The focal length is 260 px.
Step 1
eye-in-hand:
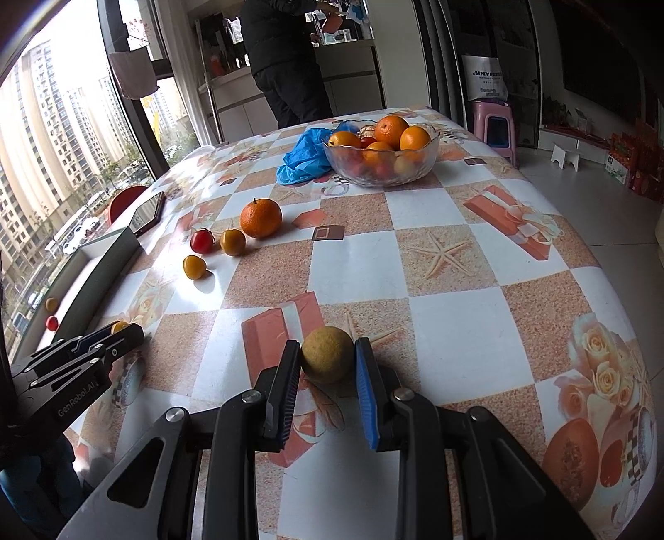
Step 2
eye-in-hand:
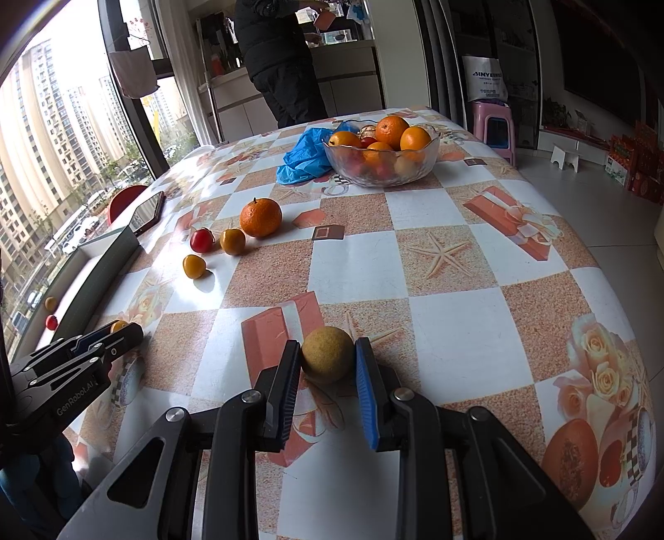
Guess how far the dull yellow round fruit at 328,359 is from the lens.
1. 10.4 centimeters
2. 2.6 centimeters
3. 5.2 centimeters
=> 1
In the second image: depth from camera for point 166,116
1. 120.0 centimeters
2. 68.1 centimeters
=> 1
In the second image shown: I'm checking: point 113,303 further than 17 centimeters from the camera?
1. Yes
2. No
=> 1
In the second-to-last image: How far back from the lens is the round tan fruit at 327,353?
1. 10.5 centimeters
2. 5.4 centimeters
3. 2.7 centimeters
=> 1
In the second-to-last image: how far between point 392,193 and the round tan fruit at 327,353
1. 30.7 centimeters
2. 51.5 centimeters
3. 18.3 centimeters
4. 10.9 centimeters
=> 3
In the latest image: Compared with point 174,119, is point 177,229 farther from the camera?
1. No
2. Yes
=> 1
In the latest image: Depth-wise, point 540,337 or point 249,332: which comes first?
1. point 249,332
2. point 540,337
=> 2
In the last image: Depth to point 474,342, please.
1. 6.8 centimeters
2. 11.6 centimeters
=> 2
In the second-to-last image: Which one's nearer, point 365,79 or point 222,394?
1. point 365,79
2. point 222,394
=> 2
